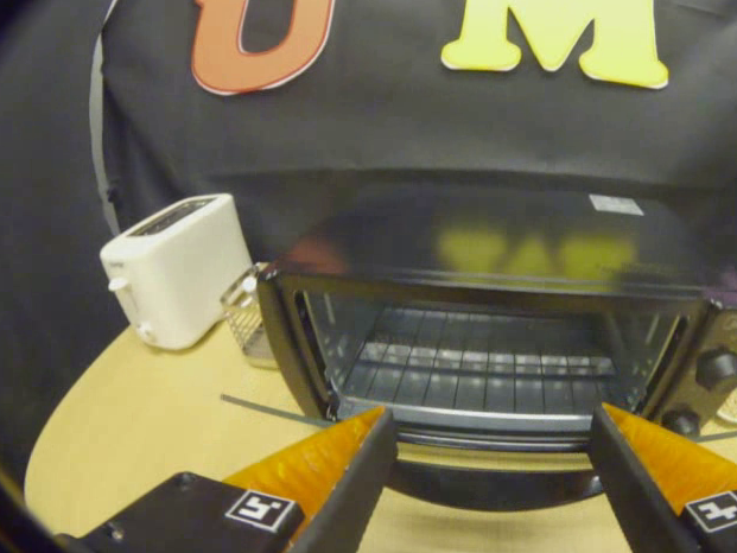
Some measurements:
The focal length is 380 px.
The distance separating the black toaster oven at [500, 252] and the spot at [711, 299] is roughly 13.9 centimetres.
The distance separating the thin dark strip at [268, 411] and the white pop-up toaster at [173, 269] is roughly 22.9 centimetres.
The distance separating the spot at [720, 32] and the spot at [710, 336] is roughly 63.2 centimetres.
